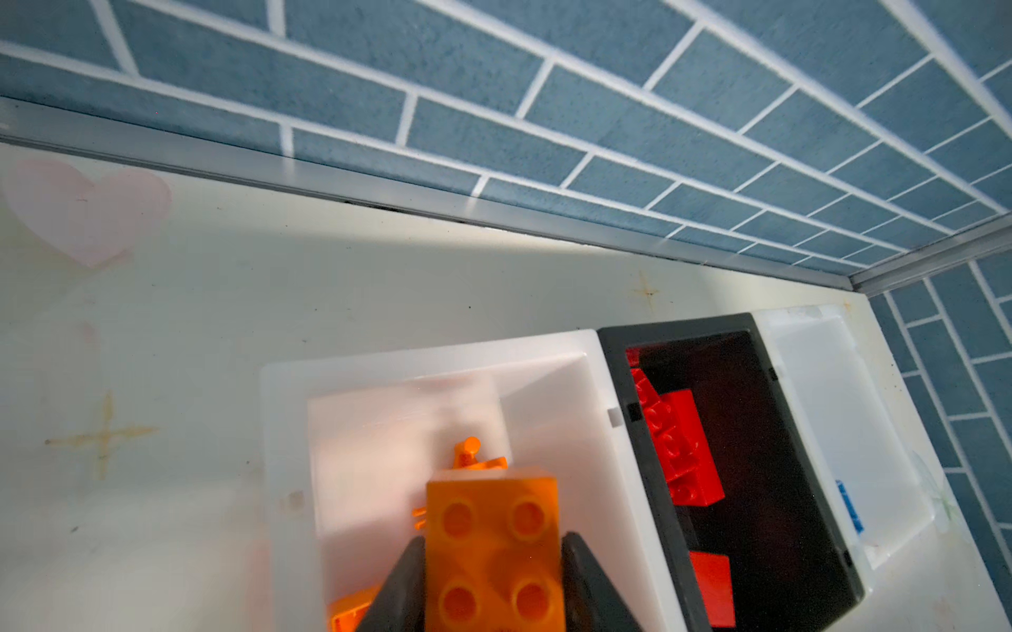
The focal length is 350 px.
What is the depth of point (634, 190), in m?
0.290
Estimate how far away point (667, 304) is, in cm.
30.5
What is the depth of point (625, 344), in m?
0.153
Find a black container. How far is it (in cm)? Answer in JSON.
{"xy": [771, 525], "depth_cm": 19.8}
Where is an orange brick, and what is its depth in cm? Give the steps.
Location: (493, 554)
Endpoints: (426, 550), (560, 550)
Size in pixels = 560 - 426 = 134 px
True size: about 3.1 cm
Distance from the camera = focal length * true size / size in pixels = 350 * 3.1 / 134 = 8.1 cm
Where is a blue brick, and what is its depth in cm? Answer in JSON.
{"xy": [448, 132], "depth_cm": 21.8}
